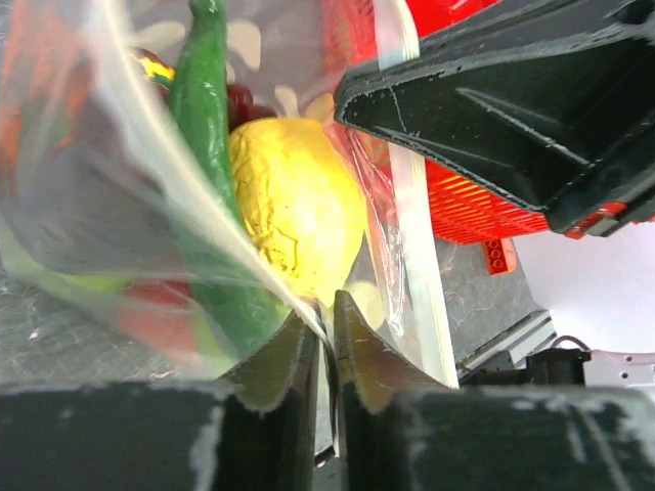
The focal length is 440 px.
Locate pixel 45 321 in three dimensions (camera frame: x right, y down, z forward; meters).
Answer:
(-0.178, 0.048, 0.279)

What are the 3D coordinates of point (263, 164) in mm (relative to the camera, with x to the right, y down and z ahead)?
(-23, -30, 162)

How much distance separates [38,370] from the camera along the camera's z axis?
27.0 centimetres

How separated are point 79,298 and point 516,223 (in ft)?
1.507

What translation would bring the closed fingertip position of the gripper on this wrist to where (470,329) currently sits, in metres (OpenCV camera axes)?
(0.198, 0.098, 0.459)

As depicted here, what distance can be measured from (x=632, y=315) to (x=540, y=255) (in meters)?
0.171

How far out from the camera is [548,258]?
0.791 metres

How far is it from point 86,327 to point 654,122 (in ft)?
1.041

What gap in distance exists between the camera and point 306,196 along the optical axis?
0.529ft

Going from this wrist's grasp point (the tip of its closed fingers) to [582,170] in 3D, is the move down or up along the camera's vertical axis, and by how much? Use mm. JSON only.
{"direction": "up", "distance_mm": 43}

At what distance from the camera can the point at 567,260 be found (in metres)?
0.769

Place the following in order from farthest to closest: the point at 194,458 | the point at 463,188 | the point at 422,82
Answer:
1. the point at 463,188
2. the point at 422,82
3. the point at 194,458

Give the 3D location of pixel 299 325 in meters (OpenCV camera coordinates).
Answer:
(-0.007, 0.021, 0.113)

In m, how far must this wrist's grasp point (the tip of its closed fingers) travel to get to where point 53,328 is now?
0.220

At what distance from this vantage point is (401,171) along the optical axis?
160 mm

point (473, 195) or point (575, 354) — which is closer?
point (473, 195)

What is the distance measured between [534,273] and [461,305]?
271mm

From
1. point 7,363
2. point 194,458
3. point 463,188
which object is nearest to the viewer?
point 194,458

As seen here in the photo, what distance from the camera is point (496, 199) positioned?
45.4 centimetres

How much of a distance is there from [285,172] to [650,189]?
118 millimetres

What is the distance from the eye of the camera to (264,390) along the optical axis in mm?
75

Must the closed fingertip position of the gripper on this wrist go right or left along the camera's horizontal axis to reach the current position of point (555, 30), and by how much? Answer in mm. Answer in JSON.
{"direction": "right", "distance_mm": 60}

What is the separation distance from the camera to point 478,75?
4.83 inches

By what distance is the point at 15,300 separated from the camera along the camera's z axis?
0.271 metres

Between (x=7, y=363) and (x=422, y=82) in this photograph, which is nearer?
(x=422, y=82)

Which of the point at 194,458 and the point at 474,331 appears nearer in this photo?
the point at 194,458

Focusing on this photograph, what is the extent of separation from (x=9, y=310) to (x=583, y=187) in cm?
30.9
